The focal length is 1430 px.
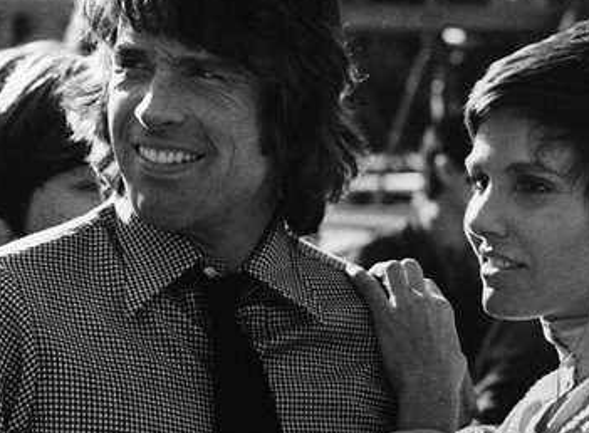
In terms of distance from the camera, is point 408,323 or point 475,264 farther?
point 475,264

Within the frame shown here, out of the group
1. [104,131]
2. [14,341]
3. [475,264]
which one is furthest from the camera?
[475,264]

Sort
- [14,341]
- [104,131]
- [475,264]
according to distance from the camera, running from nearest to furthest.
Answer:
[14,341], [104,131], [475,264]

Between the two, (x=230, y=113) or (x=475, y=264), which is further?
(x=475, y=264)

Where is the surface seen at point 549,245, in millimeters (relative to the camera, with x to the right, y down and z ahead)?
(297, 34, 1661)

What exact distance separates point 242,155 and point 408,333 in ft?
1.05

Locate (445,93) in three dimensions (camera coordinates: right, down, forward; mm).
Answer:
(368, -301, 3473)

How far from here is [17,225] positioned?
2217mm

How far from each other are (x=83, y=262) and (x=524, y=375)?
967 millimetres

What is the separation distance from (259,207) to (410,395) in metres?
0.31

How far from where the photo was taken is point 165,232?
5.62ft

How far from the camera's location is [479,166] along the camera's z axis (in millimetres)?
1717

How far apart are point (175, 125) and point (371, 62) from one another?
16.4 ft

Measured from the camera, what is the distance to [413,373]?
180 centimetres

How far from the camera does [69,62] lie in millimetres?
2219

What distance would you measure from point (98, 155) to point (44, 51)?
0.58 metres

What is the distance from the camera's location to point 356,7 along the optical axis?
14.8ft

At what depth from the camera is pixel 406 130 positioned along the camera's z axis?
588 cm

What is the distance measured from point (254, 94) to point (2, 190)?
1.99 feet

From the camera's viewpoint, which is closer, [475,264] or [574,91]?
[574,91]

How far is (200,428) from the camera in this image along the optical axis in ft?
5.28

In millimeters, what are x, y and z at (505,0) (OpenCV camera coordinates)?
(709, -723, 4760)

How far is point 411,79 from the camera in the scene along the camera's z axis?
195 inches
